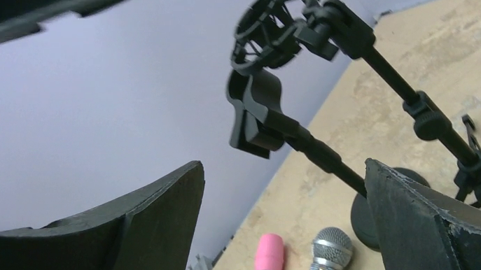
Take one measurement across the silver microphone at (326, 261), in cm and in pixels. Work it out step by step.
True size ≈ 4.1 cm
Edges: (313, 259), (346, 265)
Apparent size = √((346 − 313)² + (265 − 259)²) = 34 px
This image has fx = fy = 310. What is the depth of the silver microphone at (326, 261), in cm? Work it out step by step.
Depth = focal length × true size / apparent size = 310 × 4.1 / 34 = 37.4 cm
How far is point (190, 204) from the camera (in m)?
0.12
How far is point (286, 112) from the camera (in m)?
0.74
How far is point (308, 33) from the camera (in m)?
0.19
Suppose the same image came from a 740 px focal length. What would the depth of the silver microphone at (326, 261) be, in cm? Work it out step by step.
Depth = focal length × true size / apparent size = 740 × 4.1 / 34 = 89.2 cm
